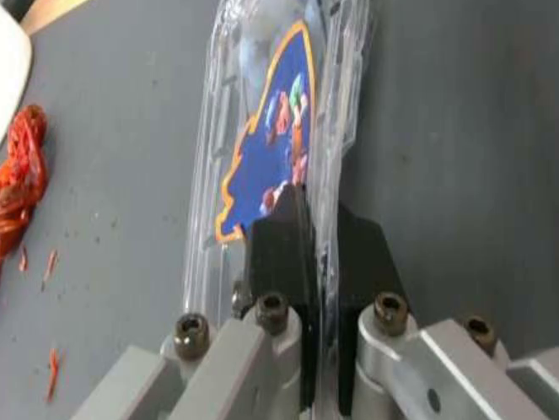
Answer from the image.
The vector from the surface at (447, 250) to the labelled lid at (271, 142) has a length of 7 centimetres.
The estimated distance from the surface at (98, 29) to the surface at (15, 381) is 25 centimetres.
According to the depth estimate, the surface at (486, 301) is 14 centimetres from the camera.
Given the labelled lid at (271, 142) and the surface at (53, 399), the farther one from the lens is the surface at (53, 399).
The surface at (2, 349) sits 31 centimetres from the camera.
